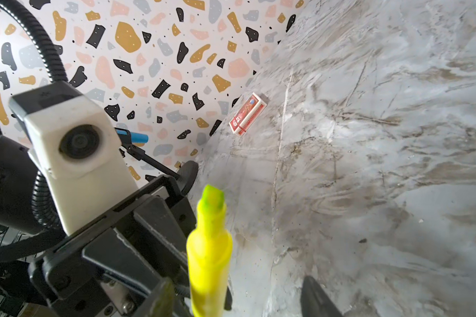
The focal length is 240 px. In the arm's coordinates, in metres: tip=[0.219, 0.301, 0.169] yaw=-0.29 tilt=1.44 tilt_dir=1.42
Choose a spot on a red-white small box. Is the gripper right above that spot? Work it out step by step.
Red-white small box: at (252, 107)
Going straight down, the gripper lands at: (234, 289)
Error right in the image: about -0.072 m (as if seen from straight overhead; perspective puts the point's pixel right of the landing spot)
Error up in the image: about 0.416 m
Image right, in the arm's axes = (cos(yaw), sin(yaw)) = (cos(-0.29), sin(-0.29)) = (0.958, -0.286)
Image up, in the arm's axes = (-sin(yaw), cos(yaw)) = (0.286, 0.958)
Move = error right * image right + error up * image up = -0.072 * (0.958, -0.286) + 0.416 * (0.286, 0.958) = (0.050, 0.419) m
Target = tip + move = (0.219, 0.301) + (0.050, 0.419) = (0.269, 0.720) m
Distance to move = sqrt(0.050^2 + 0.419^2) = 0.422 m
Lined up (within 0.02 m)? 0.422 >= 0.02, so no
